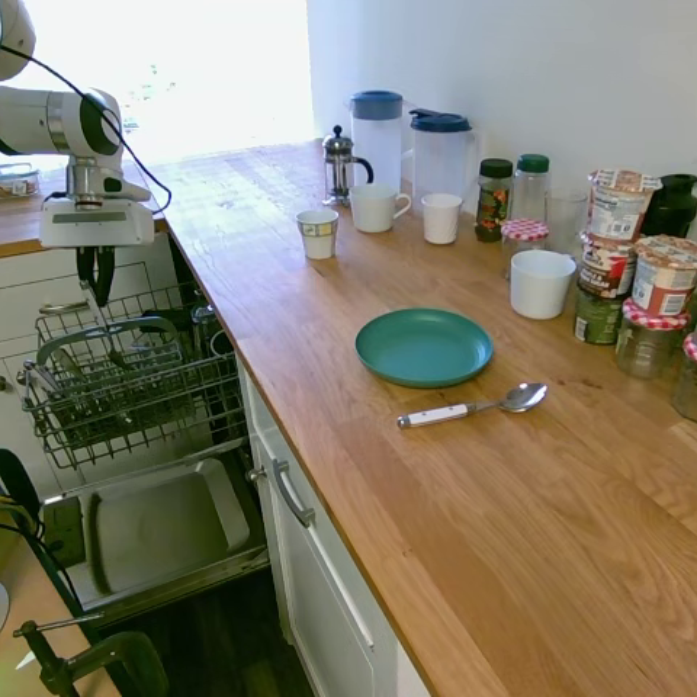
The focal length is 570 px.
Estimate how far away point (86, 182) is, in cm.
91.0
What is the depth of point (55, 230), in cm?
95.3
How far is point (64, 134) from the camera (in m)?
0.83
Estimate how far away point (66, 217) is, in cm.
95.1
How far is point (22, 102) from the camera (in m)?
0.81
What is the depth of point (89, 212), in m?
0.94
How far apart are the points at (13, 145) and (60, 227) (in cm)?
14.9
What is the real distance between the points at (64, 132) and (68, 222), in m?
0.17
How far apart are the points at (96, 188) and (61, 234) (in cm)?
11.1
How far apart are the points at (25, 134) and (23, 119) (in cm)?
2.0
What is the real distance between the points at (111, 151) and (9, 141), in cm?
13.4
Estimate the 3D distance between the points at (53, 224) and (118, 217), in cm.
12.7
